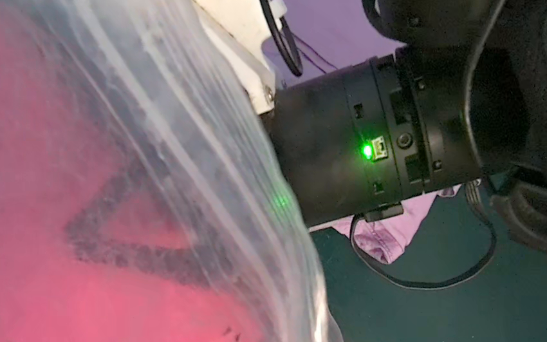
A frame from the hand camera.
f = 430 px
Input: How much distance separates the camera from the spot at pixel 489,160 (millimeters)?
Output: About 146mm from the camera.
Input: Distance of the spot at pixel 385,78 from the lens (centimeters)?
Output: It's 15.7cm away.
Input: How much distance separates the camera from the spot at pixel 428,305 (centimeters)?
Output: Somewhere near 28.9cm.
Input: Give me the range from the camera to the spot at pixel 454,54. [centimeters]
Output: Approximately 13.9cm.
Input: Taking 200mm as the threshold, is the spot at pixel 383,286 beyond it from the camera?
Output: yes
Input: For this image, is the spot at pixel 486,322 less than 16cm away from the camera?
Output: no
